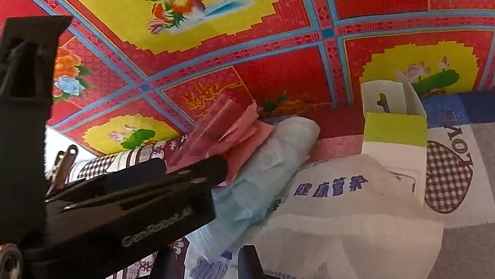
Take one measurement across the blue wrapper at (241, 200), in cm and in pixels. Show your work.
True size ≈ 12.1 cm
Edge pixels: (196, 252), (313, 120)
Size in the image = sqrt((313 - 196)^2 + (252 - 120)^2) = 176 px
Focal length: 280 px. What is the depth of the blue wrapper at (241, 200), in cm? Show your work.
Depth = focal length * true size / size in the image = 280 * 12.1 / 176 = 19.2 cm
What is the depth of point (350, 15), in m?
0.139
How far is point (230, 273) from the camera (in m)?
0.172
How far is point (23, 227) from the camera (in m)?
0.081
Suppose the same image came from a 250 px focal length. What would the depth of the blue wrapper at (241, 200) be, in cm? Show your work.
Depth = focal length * true size / size in the image = 250 * 12.1 / 176 = 17.2 cm
